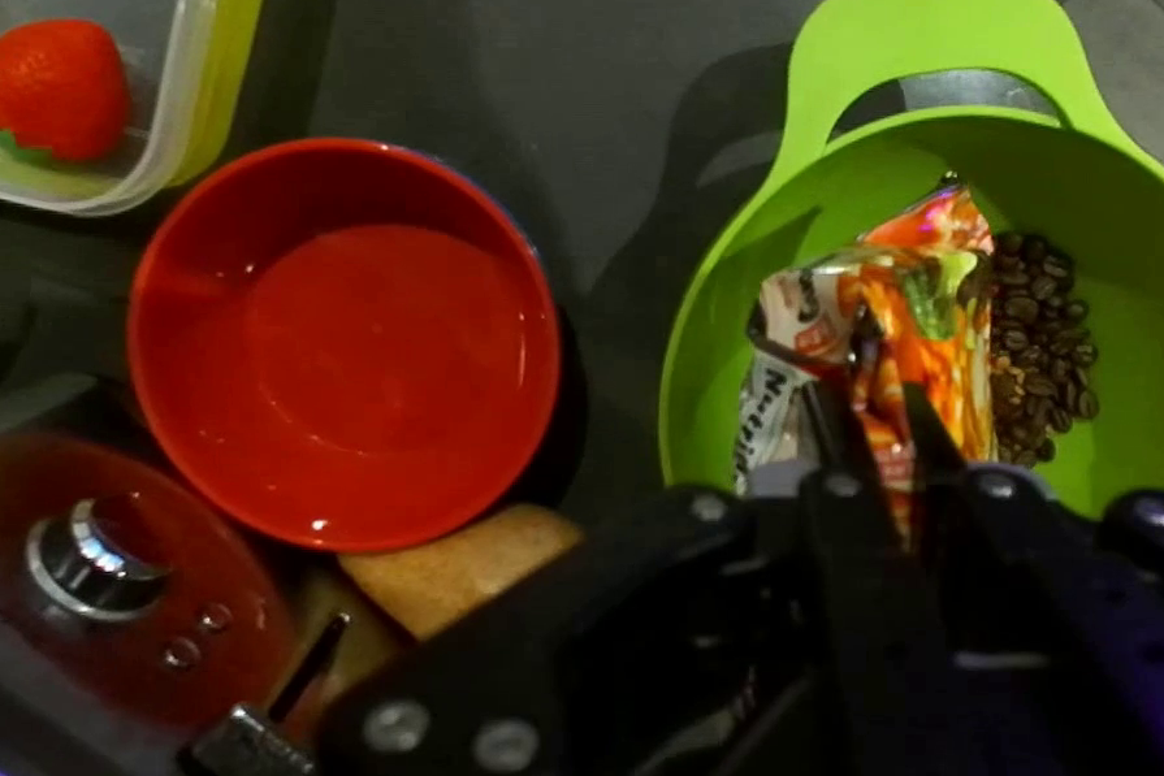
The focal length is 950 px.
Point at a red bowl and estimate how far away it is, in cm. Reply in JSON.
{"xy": [341, 338], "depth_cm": 36.1}
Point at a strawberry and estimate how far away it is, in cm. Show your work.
Location: (47, 91)
Opposite edges: (48, 21), (48, 148)
Apparent size = 148 - 21 = 127 px
Real size ≈ 4.1 cm
Depth = focal length · real size / apparent size = 950 · 4.1 / 127 = 30.7 cm
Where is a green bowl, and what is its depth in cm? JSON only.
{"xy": [1064, 178], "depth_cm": 31.0}
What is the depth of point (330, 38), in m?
0.347
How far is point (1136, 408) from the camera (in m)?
0.342
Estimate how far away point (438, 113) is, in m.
0.354
